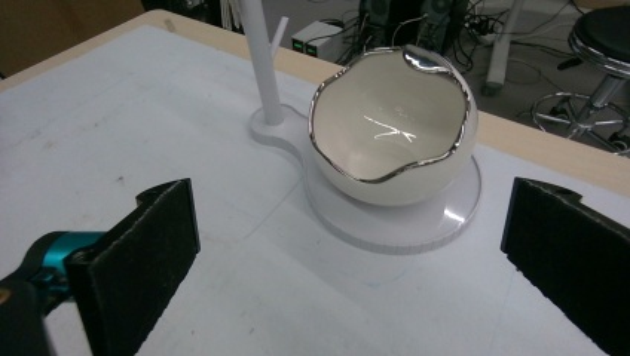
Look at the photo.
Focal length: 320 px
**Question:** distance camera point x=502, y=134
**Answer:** 370 millimetres.

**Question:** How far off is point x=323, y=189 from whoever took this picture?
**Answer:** 297 millimetres.

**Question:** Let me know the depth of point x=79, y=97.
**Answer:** 450 millimetres.

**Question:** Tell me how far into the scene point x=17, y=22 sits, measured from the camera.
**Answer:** 1412 millimetres.

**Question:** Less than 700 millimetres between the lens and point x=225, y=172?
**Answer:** Yes.

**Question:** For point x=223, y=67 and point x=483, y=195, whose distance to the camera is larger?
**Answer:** Point x=223, y=67.

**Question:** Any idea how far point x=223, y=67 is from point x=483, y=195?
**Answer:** 380 millimetres.

